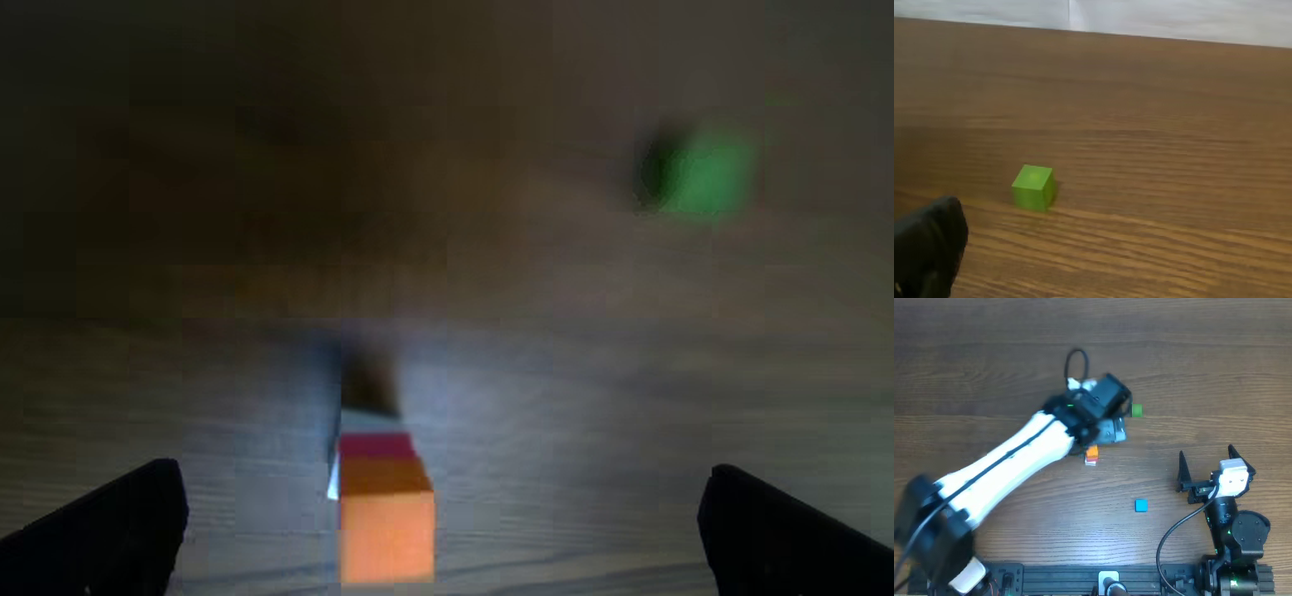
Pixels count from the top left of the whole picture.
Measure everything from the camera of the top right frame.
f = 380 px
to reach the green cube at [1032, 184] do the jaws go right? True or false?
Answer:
False
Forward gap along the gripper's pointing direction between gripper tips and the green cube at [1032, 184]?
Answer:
163 mm
